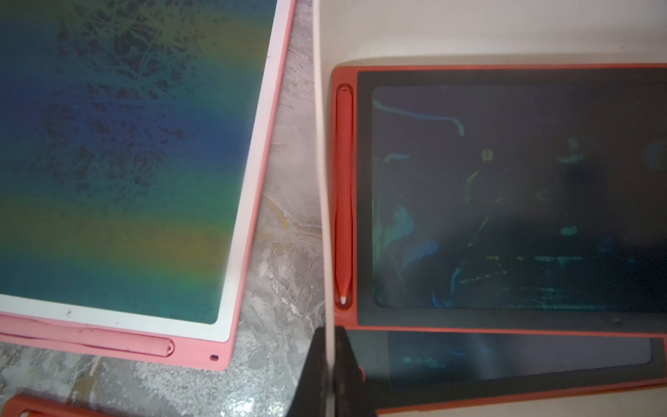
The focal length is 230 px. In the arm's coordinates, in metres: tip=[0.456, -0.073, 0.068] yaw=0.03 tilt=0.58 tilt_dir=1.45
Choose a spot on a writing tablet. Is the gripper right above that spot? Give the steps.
Writing tablet: pixel (505, 177)
Going straight down, the gripper lands at: (323, 298)
Offset right in the picture ~ 0.108 m
Offset up in the picture ~ 0.069 m
Picture right, in the arm's axes = (cos(yaw), sin(yaw)) = (cos(0.03), sin(0.03)) = (1.000, 0.030)
Picture up, in the arm's axes = (-sin(yaw), cos(yaw)) = (-0.030, 1.000)
Move = offset right * picture right + offset up * picture up = 0.108 * (1.000, 0.030) + 0.069 * (-0.030, 1.000) = (0.106, 0.072) m
New position = tip + move = (0.456, -0.073) + (0.106, 0.072) = (0.562, -0.001) m
Length of the move = sqrt(0.106**2 + 0.072**2) = 0.128 m
Lined up (within 0.02 m)? 0.128 >= 0.02, so no
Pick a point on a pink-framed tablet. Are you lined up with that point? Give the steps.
Pink-framed tablet: pixel (140, 94)
Going straight down, the gripper lands at: (323, 298)
Offset right in the picture ~ -0.114 m
Offset up in the picture ~ 0.121 m
Picture right, in the arm's axes = (cos(yaw), sin(yaw)) = (cos(0.03), sin(0.03)) = (1.000, 0.030)
Picture up, in the arm's axes = (-sin(yaw), cos(yaw)) = (-0.030, 1.000)
Move = offset right * picture right + offset up * picture up = -0.114 * (1.000, 0.030) + 0.121 * (-0.030, 1.000) = (-0.118, 0.118) m
New position = tip + move = (0.456, -0.073) + (-0.118, 0.118) = (0.338, 0.045) m
Length of the move = sqrt((-0.118)**2 + 0.118**2) = 0.167 m
Lined up (within 0.02 m)? 0.167 >= 0.02, so no
